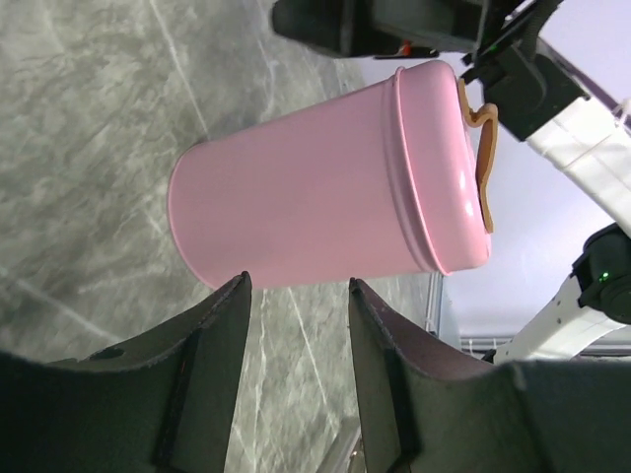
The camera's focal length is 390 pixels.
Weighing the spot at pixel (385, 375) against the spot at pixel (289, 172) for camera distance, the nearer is the spot at pixel (385, 375).
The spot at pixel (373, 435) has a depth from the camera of 8.8cm.
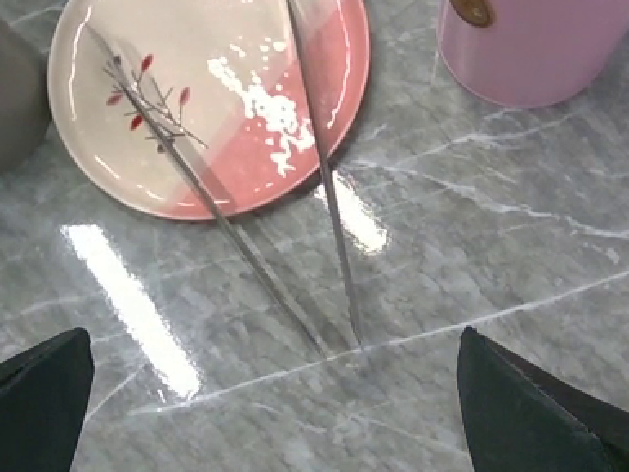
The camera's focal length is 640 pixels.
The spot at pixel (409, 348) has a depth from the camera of 37.5cm.
